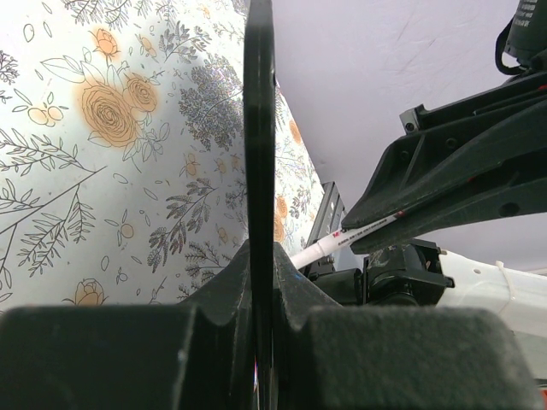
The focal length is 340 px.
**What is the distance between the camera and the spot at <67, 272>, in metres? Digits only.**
0.164

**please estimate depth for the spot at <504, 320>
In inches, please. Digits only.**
1.3

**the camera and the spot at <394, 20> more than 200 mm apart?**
yes

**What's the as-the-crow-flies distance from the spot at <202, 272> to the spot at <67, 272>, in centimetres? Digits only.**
10.5

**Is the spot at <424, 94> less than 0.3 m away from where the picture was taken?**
no

